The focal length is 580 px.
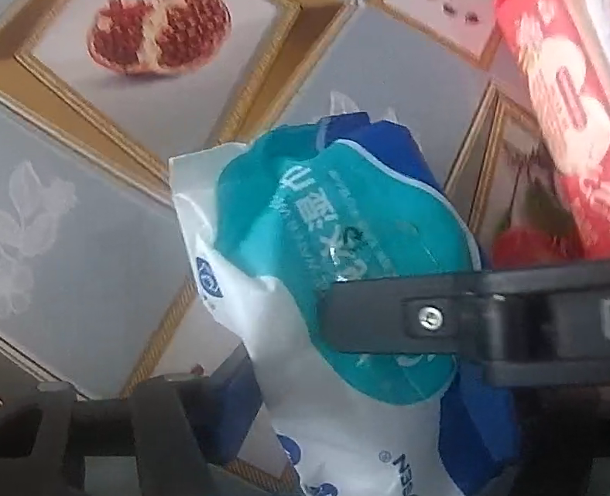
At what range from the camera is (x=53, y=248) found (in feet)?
0.660

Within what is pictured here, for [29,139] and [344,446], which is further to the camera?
[29,139]

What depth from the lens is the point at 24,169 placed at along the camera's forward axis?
0.682 feet

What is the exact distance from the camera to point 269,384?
0.137 metres

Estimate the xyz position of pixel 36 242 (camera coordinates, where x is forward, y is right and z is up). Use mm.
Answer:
(201, -101, 1)

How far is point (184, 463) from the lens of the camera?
0.076m

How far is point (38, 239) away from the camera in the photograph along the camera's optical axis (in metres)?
0.201

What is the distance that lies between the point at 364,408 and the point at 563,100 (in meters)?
0.167

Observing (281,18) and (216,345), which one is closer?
(216,345)

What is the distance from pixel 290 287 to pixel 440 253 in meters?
0.038

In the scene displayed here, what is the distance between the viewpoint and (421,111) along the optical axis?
0.247 metres

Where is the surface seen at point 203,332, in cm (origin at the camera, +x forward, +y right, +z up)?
(20.2, -3.6, -3.0)

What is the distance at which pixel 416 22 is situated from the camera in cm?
26.2

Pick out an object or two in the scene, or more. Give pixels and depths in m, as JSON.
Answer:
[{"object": "fruit-patterned tablecloth", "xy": [49, 169], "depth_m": 0.209}]

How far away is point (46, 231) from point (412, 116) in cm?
15.9

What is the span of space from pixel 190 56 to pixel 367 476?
0.181 meters

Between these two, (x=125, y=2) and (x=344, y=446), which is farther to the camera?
(x=125, y=2)

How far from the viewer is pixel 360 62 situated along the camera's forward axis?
24.9cm
